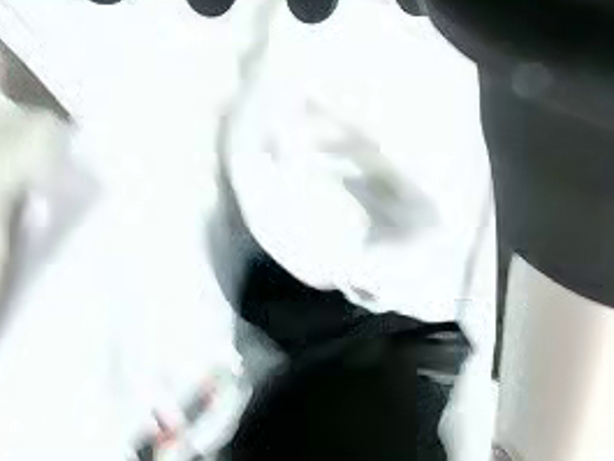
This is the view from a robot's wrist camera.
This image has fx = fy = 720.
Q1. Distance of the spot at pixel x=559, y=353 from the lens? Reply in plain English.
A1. It's 9.0 cm away.

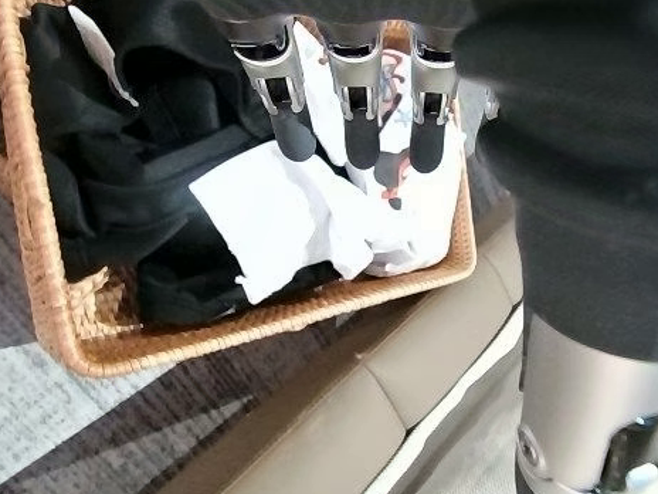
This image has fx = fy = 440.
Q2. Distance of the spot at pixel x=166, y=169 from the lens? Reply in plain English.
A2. It's 34.7 cm away.

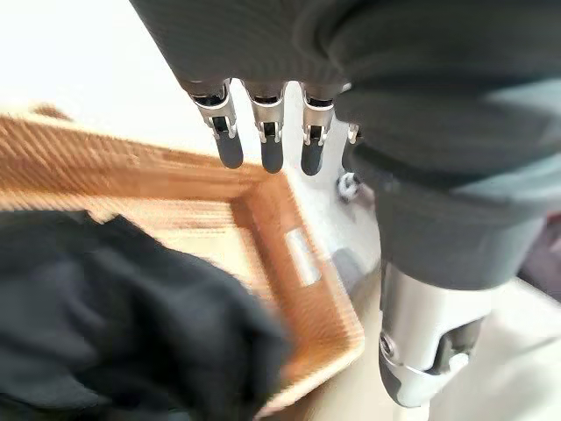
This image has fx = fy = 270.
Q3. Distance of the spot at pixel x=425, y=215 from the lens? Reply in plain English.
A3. It's 7.0 cm away.

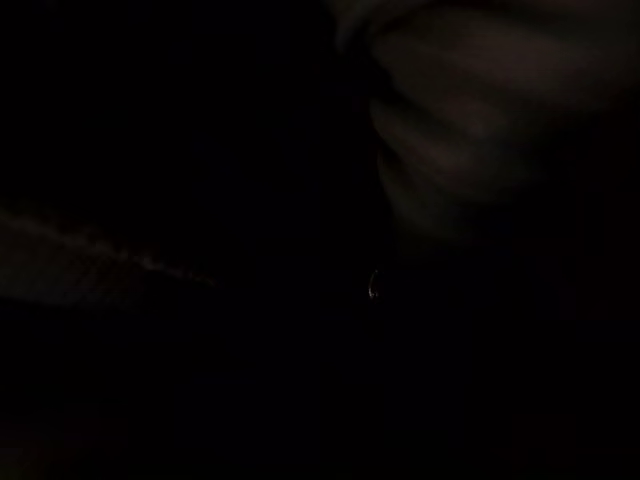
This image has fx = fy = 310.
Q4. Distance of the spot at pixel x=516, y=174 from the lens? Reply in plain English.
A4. It's 6.8 cm away.

